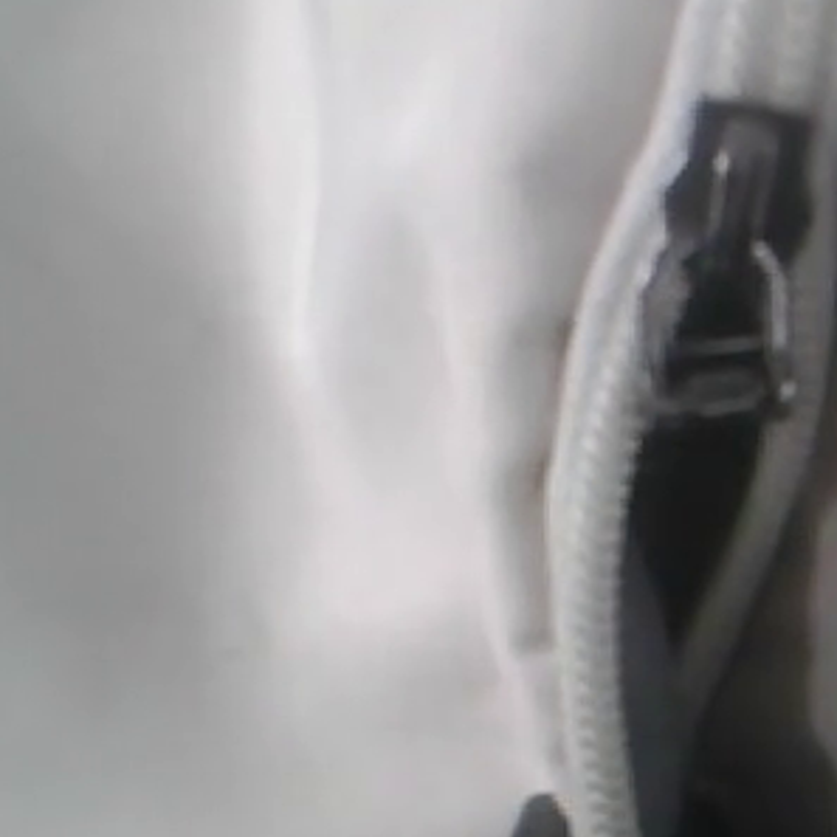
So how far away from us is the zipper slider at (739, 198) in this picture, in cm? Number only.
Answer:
10.2
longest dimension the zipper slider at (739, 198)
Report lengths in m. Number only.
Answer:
0.023
